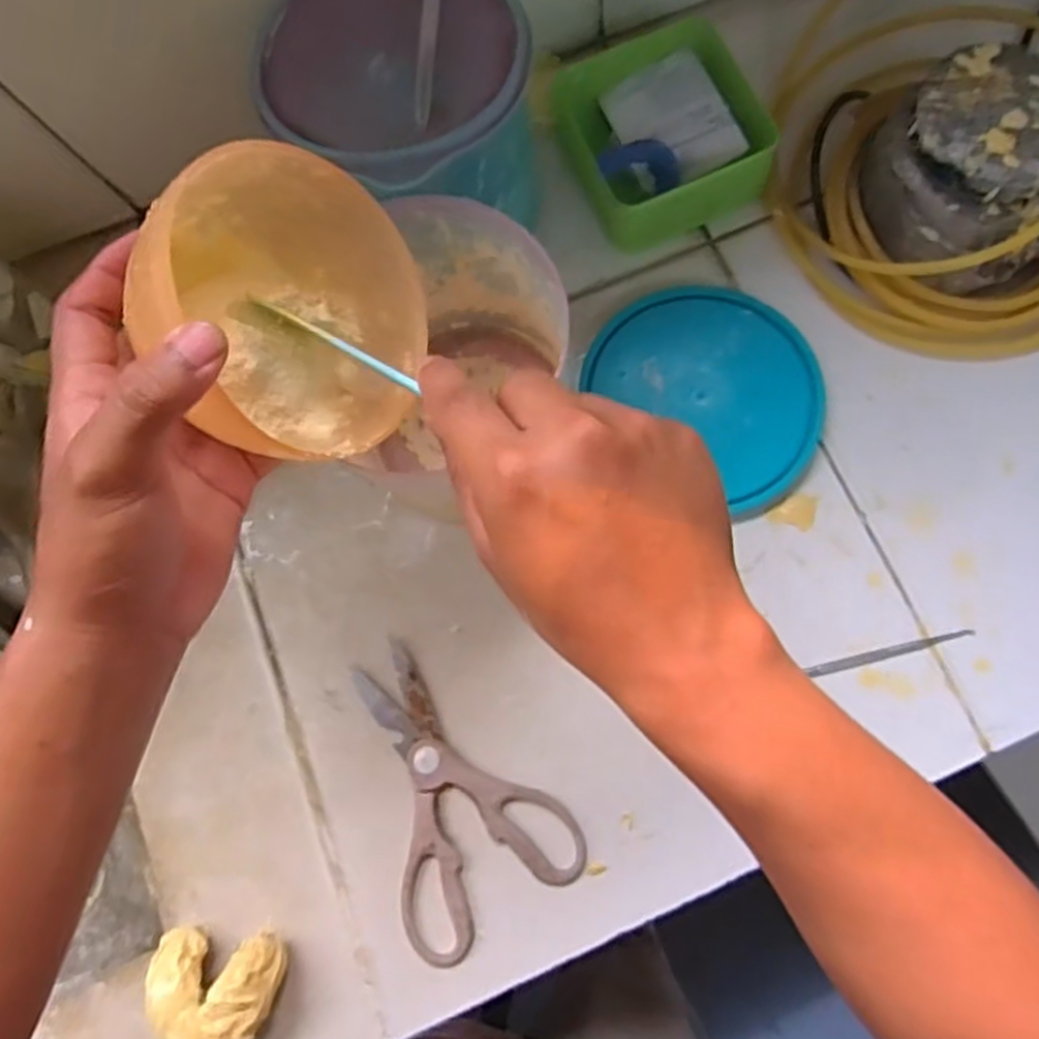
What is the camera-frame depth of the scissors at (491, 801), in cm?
48.3
